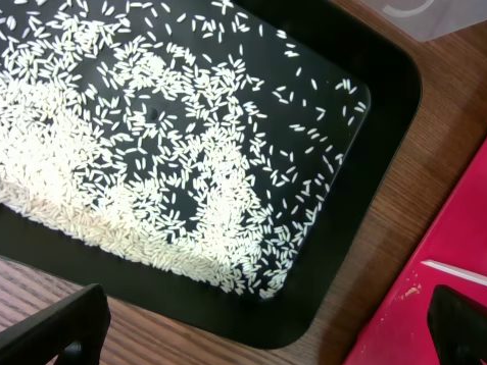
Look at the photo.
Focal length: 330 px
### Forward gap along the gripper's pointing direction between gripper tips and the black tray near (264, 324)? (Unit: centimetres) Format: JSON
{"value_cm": 7.6}

